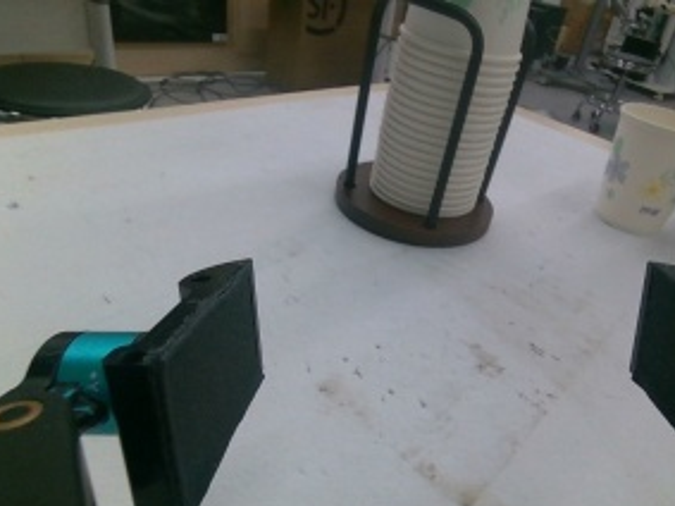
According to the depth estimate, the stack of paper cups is 27.9 centimetres from the camera.
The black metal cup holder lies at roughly 33.1 centimetres from the camera.
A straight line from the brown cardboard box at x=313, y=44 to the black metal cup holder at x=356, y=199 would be 252.2 centimetres long.
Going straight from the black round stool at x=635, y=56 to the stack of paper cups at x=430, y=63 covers 409.0 centimetres.
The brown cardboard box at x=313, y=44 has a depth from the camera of 254.4 centimetres.
